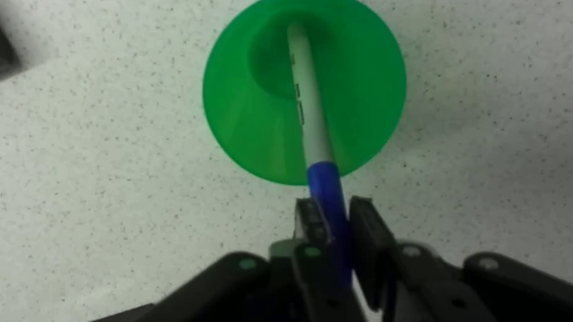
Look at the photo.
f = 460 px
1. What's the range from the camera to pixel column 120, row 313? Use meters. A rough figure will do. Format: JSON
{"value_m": 0.31}
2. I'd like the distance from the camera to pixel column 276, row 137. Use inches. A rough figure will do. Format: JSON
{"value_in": 8}
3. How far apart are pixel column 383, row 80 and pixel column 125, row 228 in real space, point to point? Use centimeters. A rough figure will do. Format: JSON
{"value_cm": 18}
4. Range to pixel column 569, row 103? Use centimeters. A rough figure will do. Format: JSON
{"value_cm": 27}
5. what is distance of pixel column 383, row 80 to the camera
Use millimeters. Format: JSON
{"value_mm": 199}
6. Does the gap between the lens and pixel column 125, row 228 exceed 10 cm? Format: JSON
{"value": true}
